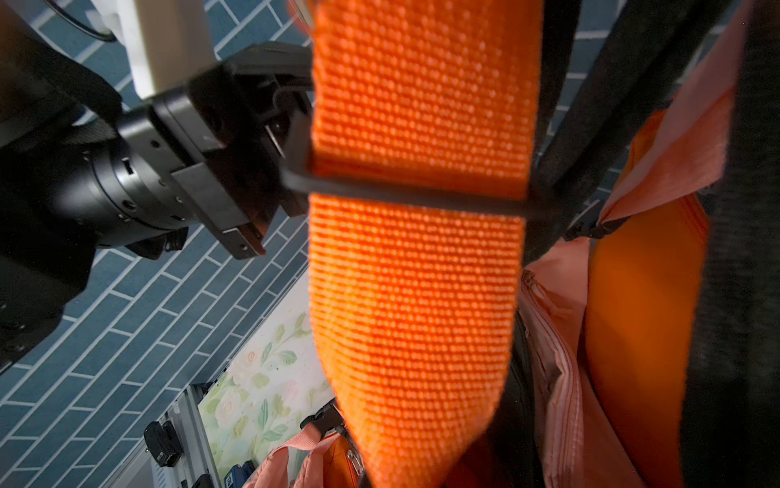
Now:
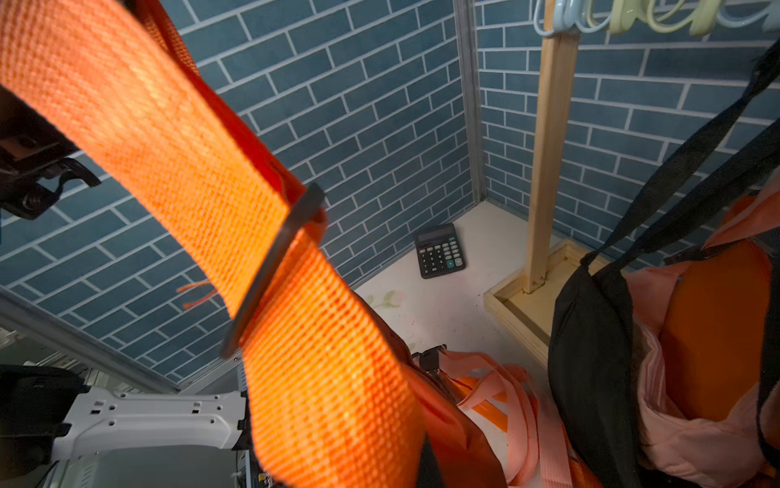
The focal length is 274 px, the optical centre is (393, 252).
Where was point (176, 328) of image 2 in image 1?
[41, 457]
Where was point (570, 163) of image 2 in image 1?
hidden
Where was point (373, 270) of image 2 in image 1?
[287, 286]
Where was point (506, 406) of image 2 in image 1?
hidden
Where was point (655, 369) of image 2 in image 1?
[565, 409]
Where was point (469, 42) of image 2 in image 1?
out of view
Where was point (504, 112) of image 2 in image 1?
hidden
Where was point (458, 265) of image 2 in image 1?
hidden
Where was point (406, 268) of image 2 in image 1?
hidden
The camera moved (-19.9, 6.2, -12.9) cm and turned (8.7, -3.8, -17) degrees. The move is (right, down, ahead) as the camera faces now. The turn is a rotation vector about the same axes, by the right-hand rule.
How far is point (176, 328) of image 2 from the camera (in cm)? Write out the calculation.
Same point in image 1: (41, 457)
Lens distortion: small, but non-square pixels can throw off triangulation
Depth: about 63.5 cm
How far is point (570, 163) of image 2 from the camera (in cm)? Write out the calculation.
Same point in image 1: hidden, so can't triangulate
Depth: about 59.8 cm
